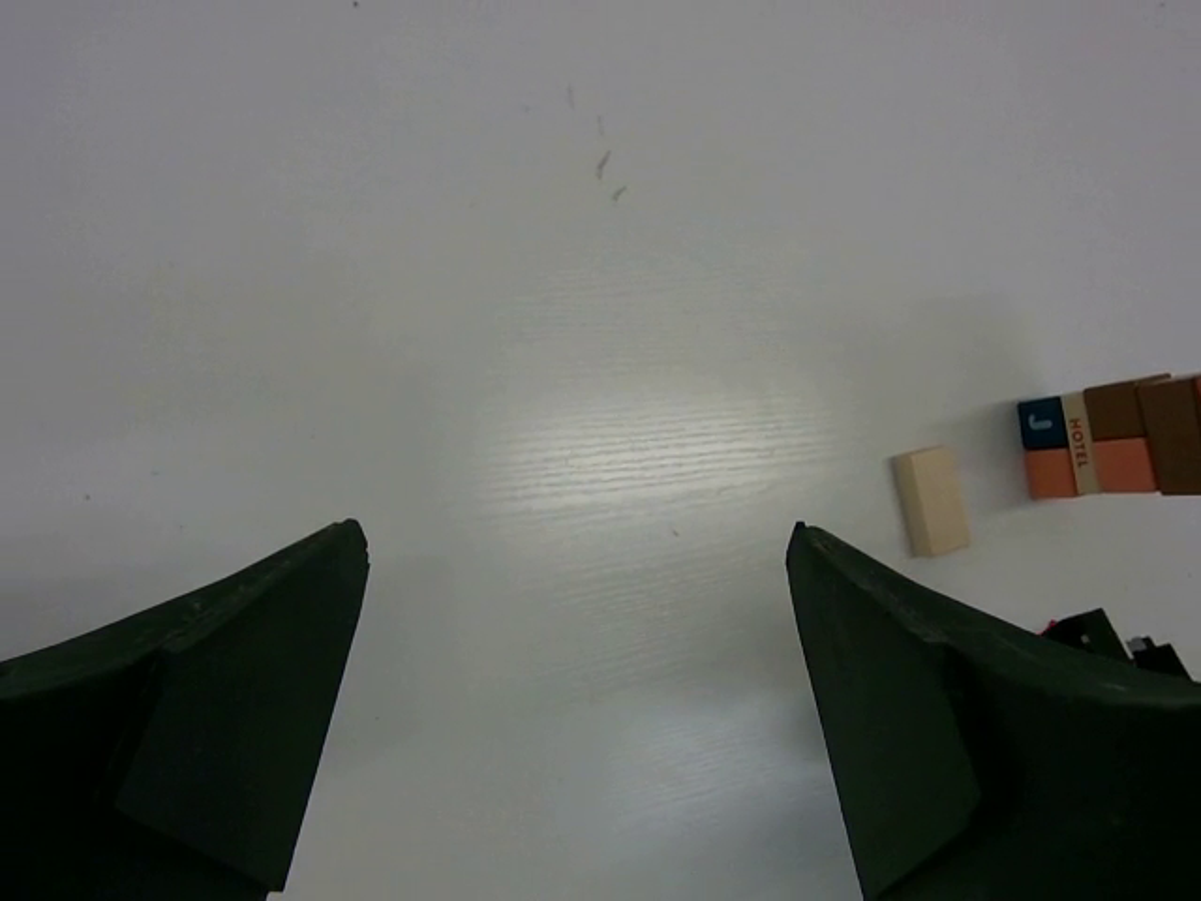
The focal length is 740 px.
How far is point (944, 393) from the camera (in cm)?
44.0
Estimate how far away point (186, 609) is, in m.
0.098
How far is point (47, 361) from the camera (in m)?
0.302
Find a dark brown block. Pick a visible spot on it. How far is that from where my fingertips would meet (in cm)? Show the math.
Where the fingertips would meet: pixel (574, 543), depth ≈ 14.9 cm
Dark brown block: pixel (1115, 413), depth ≈ 39.8 cm
Forward = object depth − fingertip depth = 39.8 − 14.9 = 24.9 cm
Right of the fingertips ≈ 28.5 cm
Down from the fingertips ≈ -3.9 cm
Straight-line distance = √(forward² + right² + down²) = √(24.9² + 28.5² + (-3.9)²) = 38.0 cm
